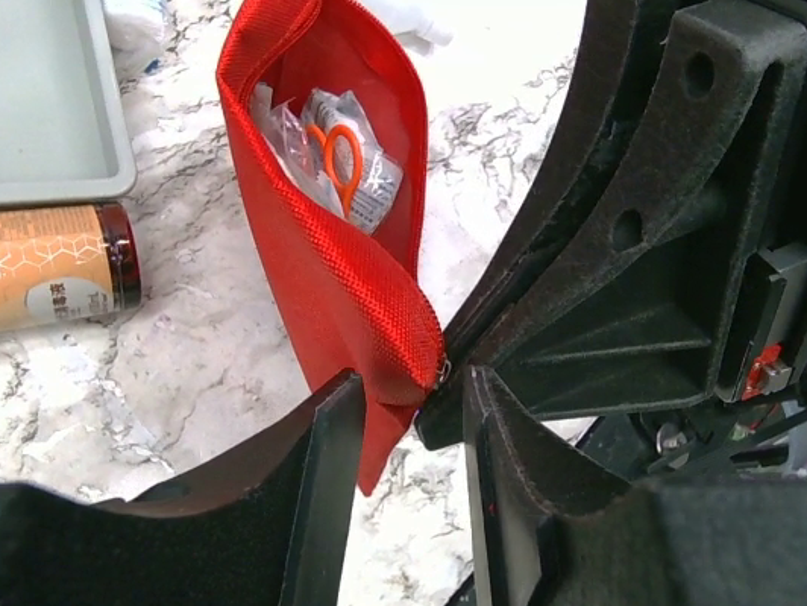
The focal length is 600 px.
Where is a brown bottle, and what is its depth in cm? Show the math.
Location: (29, 268)
Edges: (37, 208), (46, 323)
Size in the image = √((46 - 37)² + (323 - 208)²) = 115 px
True size ≈ 4.3 cm
Depth = focal length × true size / size in the image = 600 × 4.3 / 115 = 22.4 cm
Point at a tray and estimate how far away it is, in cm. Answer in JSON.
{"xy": [38, 137], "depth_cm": 26.0}
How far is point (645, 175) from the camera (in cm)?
11.9
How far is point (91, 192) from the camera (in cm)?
23.3
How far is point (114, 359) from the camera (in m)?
0.253
